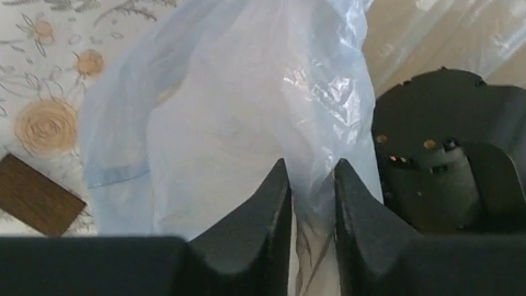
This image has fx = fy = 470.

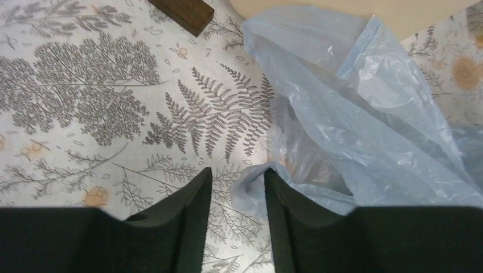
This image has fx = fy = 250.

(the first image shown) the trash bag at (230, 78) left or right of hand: Left.
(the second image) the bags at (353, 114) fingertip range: 9 cm.
